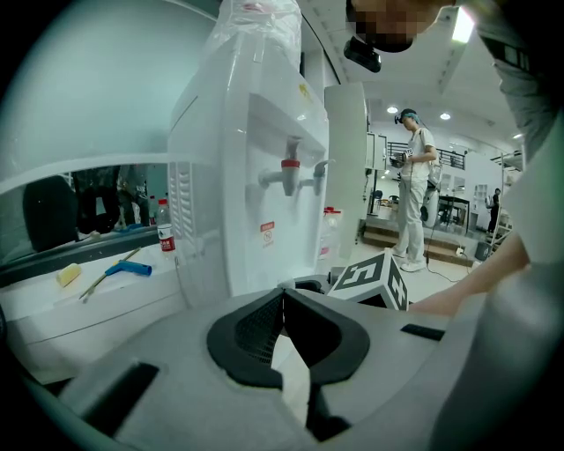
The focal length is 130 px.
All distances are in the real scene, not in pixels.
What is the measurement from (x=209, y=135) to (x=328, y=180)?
51.60 inches

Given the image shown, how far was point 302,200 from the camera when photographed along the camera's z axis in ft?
0.98

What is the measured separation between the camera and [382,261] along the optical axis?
10.6 centimetres

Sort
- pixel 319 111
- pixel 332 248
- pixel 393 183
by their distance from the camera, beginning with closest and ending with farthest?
pixel 319 111 → pixel 332 248 → pixel 393 183

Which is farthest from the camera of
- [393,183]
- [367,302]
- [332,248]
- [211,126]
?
[393,183]

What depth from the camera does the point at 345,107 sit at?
992 mm

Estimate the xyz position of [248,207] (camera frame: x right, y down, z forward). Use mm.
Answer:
(-46, -23, 181)

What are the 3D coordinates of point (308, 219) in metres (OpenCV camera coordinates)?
(0.069, -0.011, 0.342)

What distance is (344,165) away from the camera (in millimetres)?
1142

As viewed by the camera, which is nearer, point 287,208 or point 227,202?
point 227,202

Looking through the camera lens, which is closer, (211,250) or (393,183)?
(211,250)

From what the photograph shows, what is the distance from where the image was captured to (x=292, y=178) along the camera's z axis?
16.8 cm

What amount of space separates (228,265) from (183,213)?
5.69 inches

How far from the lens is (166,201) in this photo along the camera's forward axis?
38.5cm

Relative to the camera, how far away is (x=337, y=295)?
105 millimetres

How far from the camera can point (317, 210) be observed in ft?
1.12

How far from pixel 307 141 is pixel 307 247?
0.880 feet

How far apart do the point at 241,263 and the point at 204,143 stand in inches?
5.71

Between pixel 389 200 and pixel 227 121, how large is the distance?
7821 millimetres

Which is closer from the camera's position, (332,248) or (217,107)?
(217,107)

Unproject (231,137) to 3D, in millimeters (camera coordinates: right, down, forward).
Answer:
(-48, -82, 109)

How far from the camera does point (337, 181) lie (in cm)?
120.6
